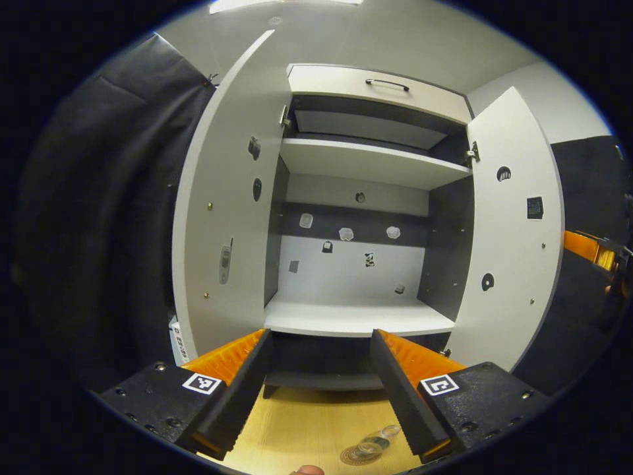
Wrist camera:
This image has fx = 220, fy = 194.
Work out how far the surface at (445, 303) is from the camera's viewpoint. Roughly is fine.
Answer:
18 inches.
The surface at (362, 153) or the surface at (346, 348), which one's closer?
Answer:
The surface at (362, 153).
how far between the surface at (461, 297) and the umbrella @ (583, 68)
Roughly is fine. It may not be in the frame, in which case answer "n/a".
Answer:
n/a
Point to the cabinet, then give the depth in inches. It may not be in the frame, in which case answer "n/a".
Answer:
(364, 198), 26 inches
